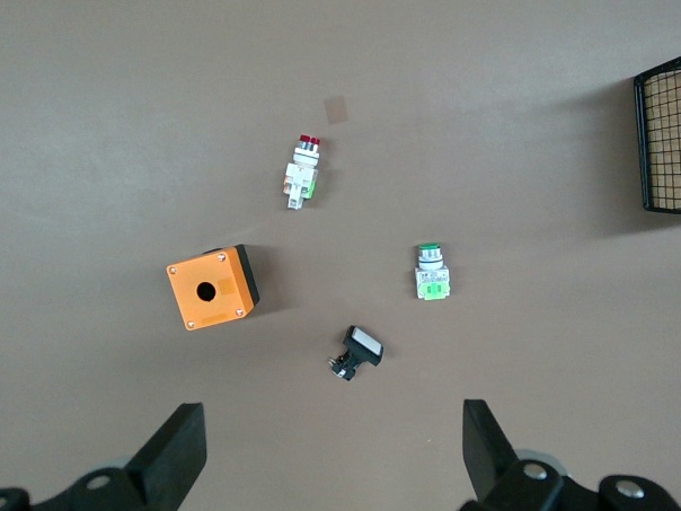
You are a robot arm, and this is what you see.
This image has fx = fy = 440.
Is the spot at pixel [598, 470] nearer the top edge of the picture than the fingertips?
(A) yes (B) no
B
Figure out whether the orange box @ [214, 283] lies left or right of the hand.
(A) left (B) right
A
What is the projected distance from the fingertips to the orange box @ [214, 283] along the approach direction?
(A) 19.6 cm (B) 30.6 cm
B
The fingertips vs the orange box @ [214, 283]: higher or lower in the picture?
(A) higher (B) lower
B
